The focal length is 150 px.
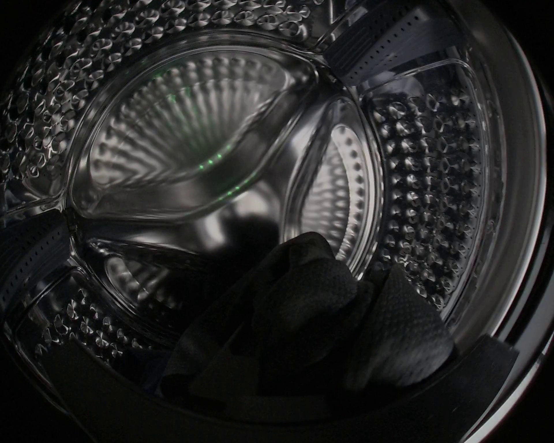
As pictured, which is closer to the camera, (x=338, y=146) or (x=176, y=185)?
(x=176, y=185)

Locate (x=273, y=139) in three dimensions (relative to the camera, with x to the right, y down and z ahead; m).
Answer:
(-0.003, -0.086, 0.146)

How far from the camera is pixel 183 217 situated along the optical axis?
0.442ft

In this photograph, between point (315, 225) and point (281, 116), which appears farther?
point (315, 225)

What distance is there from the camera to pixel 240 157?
0.14 metres

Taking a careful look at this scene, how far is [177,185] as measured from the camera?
12.9cm

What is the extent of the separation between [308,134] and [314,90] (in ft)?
0.24

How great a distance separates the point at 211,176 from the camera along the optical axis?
13.3cm

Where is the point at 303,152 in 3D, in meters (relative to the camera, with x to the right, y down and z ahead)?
(0.032, -0.079, 0.163)

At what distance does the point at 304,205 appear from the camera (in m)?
0.18

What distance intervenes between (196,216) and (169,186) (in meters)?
0.04

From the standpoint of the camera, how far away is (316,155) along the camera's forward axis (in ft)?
0.57

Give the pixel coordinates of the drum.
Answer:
[191,132]

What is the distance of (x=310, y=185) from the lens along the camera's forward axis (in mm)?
176

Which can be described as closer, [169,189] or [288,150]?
[169,189]

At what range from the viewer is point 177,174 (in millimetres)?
129

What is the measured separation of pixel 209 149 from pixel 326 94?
17.7cm

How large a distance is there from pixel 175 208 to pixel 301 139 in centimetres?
15.5
